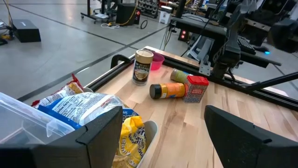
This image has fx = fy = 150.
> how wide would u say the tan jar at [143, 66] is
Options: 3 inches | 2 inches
2 inches
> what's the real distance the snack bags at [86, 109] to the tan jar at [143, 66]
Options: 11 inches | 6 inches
11 inches
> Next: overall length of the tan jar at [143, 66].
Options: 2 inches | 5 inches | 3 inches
5 inches
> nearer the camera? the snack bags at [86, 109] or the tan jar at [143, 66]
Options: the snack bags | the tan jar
the snack bags
